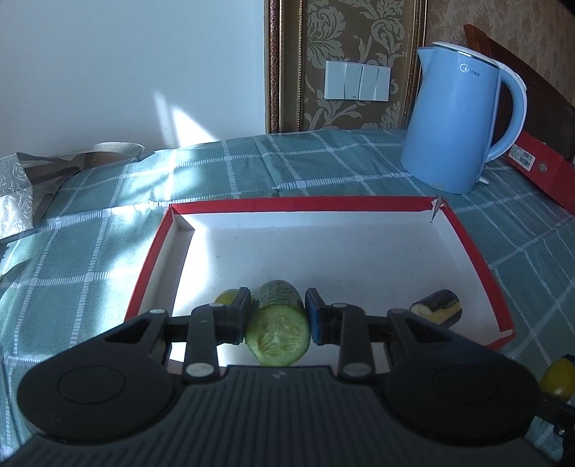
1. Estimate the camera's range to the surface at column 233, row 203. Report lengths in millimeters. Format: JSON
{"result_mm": 279}
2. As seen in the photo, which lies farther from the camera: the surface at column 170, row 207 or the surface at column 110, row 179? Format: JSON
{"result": "surface at column 110, row 179"}
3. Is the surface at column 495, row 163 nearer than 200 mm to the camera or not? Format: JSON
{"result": false}
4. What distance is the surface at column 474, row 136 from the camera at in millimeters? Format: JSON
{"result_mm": 315}
